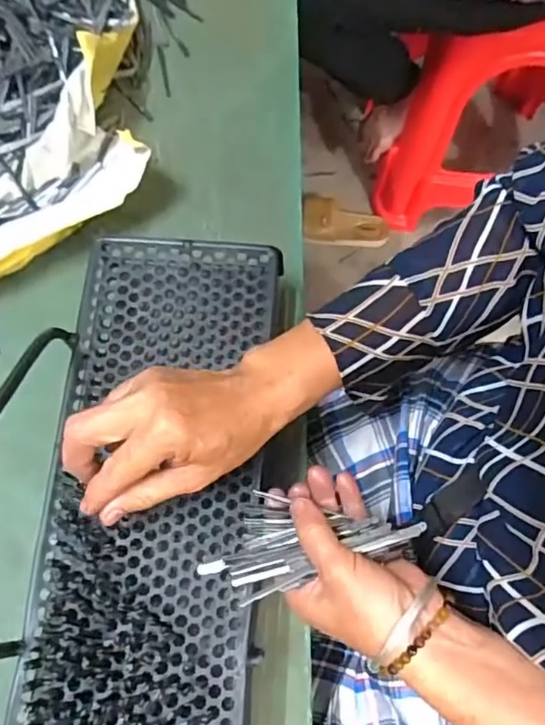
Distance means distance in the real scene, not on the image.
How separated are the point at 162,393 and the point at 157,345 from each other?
0.397ft

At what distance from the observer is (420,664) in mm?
280

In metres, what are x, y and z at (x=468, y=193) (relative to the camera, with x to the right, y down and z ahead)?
(0.411, -0.346, 1.200)

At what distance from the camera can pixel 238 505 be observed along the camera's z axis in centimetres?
38.2

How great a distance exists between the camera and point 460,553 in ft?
1.262

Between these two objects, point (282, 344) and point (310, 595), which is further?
point (282, 344)

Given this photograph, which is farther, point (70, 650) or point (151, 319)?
point (151, 319)

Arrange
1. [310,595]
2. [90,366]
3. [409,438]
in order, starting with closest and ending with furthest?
[310,595] < [90,366] < [409,438]

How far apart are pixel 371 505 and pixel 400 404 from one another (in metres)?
0.094

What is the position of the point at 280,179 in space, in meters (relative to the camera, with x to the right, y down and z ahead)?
(0.010, -0.180, 0.594)

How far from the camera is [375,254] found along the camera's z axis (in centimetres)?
128.7

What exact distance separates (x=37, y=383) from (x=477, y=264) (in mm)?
359

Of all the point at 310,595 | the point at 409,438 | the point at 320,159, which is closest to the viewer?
the point at 310,595

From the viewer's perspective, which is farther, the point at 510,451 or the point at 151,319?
the point at 151,319

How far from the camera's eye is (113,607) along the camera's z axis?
0.355 metres

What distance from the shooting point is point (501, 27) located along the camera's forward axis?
2.869 ft

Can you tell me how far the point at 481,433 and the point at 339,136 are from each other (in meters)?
1.165

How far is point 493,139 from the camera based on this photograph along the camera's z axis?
1416 mm

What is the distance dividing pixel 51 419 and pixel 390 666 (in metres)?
0.338

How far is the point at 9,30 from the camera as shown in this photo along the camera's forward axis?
0.593m

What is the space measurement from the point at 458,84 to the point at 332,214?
339 millimetres

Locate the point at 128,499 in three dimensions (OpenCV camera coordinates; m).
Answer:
(-0.086, 0.083, 0.336)

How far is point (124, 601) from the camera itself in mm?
357
